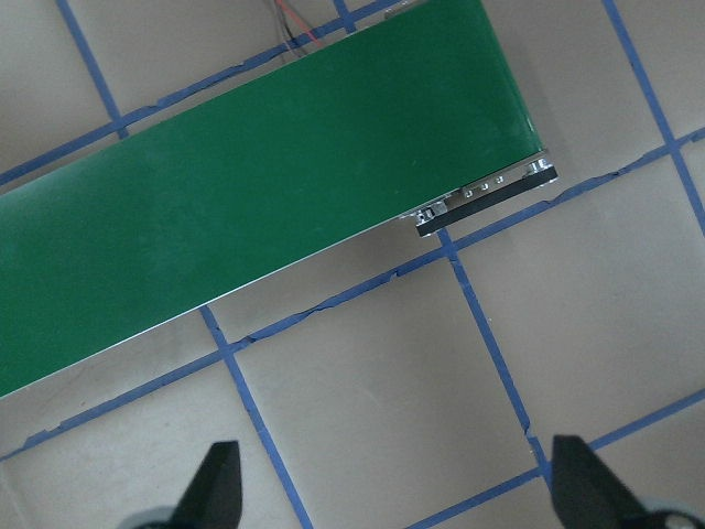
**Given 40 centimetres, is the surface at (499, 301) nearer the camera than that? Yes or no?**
No

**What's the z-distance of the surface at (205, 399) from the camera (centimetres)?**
50 centimetres, roughly.

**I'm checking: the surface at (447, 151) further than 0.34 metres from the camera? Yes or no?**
Yes

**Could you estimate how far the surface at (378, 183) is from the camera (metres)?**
That's 0.42 metres.

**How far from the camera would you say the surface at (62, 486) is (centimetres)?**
I'd say 50 centimetres.

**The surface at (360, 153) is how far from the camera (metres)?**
It's roughly 0.42 metres from the lens.

